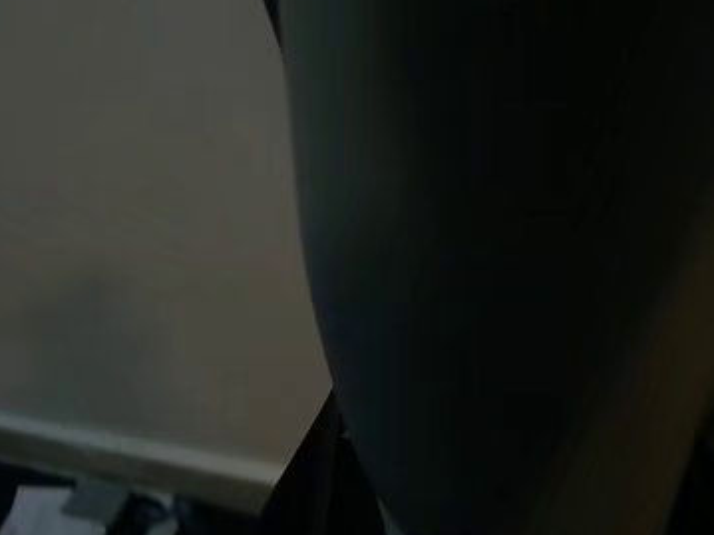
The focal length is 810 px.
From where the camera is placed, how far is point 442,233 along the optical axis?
0.056m

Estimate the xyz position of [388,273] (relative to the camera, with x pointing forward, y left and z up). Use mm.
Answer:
(60, -2, 0)

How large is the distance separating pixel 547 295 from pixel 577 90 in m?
0.014

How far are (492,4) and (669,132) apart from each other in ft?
0.043

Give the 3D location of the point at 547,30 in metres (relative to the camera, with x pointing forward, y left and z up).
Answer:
(0.046, -0.011, 0.014)

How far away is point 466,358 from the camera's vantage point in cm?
6.0

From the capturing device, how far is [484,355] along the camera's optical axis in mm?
59

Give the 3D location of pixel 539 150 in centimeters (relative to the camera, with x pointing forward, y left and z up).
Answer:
(5.0, -1.1, 0.7)

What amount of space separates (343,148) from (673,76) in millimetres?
24

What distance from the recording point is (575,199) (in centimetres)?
5.0

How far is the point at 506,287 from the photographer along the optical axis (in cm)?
5.5

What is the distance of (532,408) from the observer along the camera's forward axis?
0.059m

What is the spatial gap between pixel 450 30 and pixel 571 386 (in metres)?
0.027

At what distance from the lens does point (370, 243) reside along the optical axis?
0.198 ft

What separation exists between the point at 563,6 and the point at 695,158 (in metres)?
0.013

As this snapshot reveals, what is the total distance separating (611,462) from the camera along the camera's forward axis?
0.061 meters

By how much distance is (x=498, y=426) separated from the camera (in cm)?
6.1
